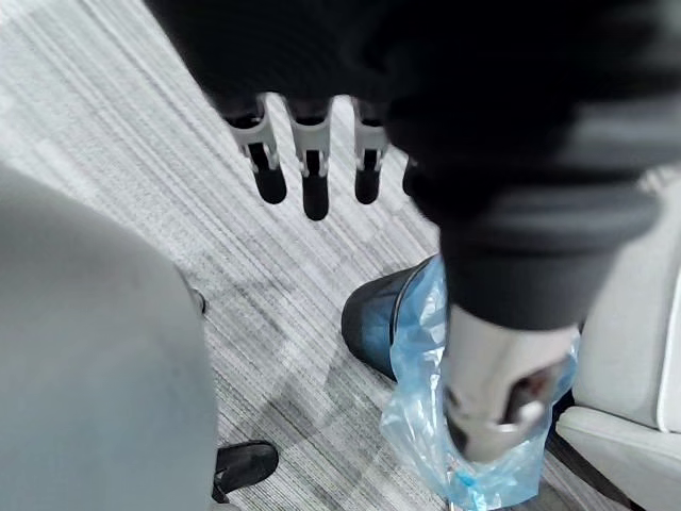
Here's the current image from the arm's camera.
How much farther from the camera is point (459, 460) than point (21, 225)?
(A) 0.067 m
(B) 0.146 m
B

How much distance separates the camera from the loose blue bag located at (426, 426)?
(A) 0.159 m
(B) 0.306 m
B

Work out how far point (334, 349) is from the camera's viewpoint.
(A) 0.342 m
(B) 1.881 m
(C) 0.604 m
(D) 1.066 m
C

In three-dimensional space, how far apart are the loose blue bag located at (426, 426) and point (44, 359)?
(A) 0.550 m
(B) 0.080 m
(C) 0.152 m
(D) 0.289 m
D

I want to know how far point (289, 383) is from the camera.
(A) 0.269 m
(B) 0.567 m
B

Tell me the depth offset from point (255, 61) to point (44, 359).
(A) 0.035 m
(B) 0.073 m
B

Tell me how far into the scene point (447, 252) sits, measured from the camera.
(A) 0.028 m
(B) 0.006 m
(C) 0.058 m
(D) 0.013 m
C

